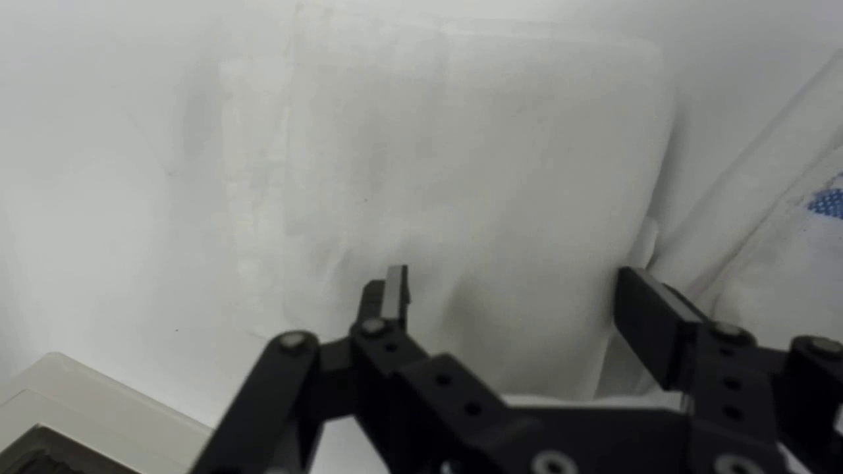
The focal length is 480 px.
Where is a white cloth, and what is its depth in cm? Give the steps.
Position in the image: (478, 129)
Edge pixels: (289, 151), (638, 231)
Apparent size = √((638 − 289)² + (231 − 151)²) = 358 px
Real size ≈ 14.0 cm
Depth = focal length × real size ÷ apparent size = 480 × 14.0 ÷ 358 = 18.8 cm
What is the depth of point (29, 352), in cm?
33.3
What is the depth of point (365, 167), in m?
0.19
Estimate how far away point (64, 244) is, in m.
0.29
